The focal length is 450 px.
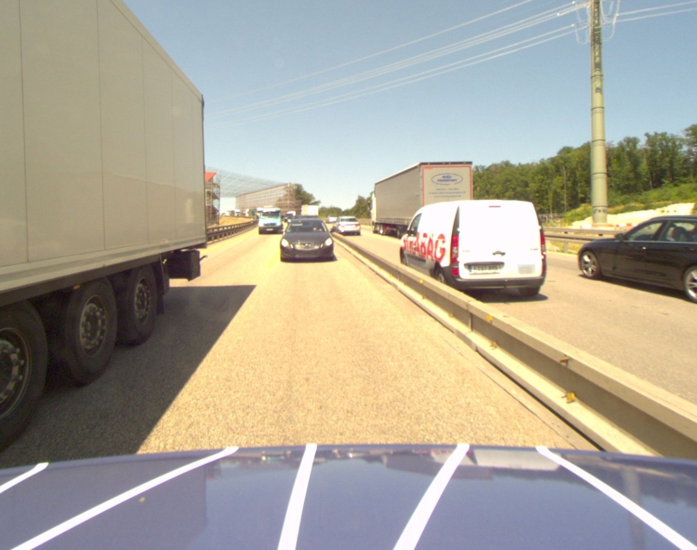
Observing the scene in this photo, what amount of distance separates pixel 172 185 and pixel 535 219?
5137mm

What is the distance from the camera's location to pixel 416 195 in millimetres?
22995

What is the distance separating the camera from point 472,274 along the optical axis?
6.57 metres

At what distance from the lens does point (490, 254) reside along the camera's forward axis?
6181 mm

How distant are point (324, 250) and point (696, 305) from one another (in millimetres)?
9234

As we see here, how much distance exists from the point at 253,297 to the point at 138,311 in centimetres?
387

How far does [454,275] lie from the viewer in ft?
24.4

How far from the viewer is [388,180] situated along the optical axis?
29.9 metres

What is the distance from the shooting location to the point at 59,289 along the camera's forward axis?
138 inches

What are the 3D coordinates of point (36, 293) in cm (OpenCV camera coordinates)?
(-234, 14, 322)

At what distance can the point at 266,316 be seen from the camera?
7.64m

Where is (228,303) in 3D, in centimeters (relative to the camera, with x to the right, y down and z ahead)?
(-235, 52, 864)

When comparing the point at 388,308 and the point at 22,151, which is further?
the point at 388,308

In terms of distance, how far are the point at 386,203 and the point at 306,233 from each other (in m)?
14.4

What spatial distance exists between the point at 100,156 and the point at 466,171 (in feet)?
61.1

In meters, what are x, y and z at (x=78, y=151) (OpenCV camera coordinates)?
(-2.39, -1.08, 3.67)

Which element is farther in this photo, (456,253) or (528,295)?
(456,253)

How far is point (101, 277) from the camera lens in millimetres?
4265

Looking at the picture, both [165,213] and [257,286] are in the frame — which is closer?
[165,213]

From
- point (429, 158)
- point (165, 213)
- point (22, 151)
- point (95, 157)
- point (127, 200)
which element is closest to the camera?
point (22, 151)

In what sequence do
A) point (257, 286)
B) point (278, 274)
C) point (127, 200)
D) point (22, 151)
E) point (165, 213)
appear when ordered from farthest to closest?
1. point (278, 274)
2. point (257, 286)
3. point (165, 213)
4. point (127, 200)
5. point (22, 151)

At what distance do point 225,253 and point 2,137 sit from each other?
58.3 feet

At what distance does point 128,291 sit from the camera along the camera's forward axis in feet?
16.4
